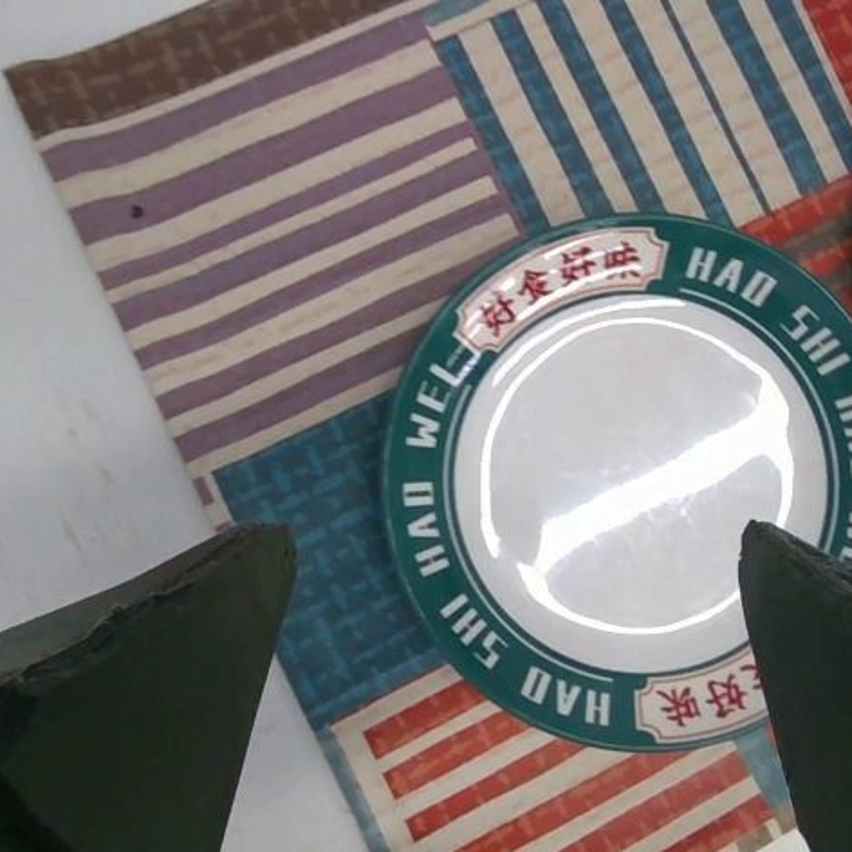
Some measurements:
Operator: Should someone behind the camera, looking the same way, grab the lettered plate near <648, 405> with their right or left hand to avoid reaching across their body?
Robot: right
Operator: Would the test x < width / 2 evaluate to true for the lettered plate near <648, 405>?
Robot: no
